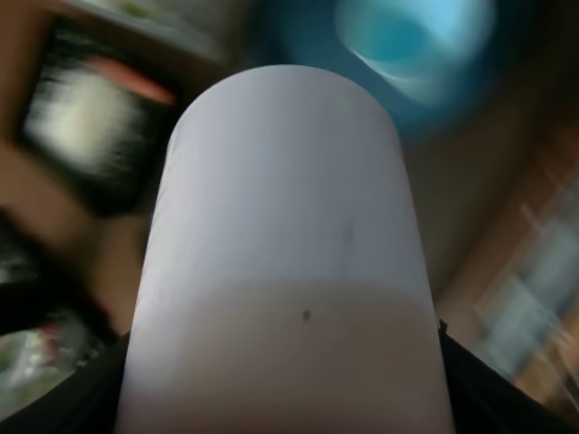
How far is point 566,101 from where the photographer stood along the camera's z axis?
27.8cm

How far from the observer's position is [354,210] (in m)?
0.072

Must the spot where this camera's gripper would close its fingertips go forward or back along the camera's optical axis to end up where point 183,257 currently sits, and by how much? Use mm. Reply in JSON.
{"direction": "back", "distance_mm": 25}

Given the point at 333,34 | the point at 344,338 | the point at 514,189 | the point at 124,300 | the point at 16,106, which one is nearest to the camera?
the point at 344,338

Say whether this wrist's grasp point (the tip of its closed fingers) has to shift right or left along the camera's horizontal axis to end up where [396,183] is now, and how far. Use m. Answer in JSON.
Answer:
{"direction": "right", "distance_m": 0.027}

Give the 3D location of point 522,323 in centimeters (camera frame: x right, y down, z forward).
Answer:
(14.1, 6.5, 24.2)

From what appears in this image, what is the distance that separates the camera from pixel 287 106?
82 mm

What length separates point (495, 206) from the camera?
292mm

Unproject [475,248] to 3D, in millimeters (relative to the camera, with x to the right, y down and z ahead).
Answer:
(137, 24, 294)

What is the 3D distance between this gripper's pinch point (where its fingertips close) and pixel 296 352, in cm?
4.0

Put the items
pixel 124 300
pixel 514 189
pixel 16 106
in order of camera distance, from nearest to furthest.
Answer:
pixel 514 189
pixel 124 300
pixel 16 106

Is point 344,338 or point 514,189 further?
point 514,189

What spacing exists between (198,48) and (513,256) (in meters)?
0.334

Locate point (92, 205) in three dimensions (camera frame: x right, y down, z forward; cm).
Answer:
(-25.4, -1.5, 48.9)

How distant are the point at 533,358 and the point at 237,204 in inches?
10.72

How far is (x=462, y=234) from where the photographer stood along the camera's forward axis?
0.992 feet

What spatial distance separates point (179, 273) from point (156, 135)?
412mm

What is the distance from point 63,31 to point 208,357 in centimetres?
61.9

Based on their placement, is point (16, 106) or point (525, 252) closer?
point (525, 252)

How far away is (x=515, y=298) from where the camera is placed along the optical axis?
24.4cm

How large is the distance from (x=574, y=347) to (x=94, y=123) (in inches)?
21.06

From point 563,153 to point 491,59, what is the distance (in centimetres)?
8.3

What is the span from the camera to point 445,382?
73 millimetres

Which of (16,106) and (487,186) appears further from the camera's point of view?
(16,106)

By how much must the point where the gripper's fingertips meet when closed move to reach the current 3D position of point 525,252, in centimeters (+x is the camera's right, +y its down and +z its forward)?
(17.5, -0.9, 19.5)

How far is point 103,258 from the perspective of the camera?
0.481 metres

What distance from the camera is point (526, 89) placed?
11.39 inches
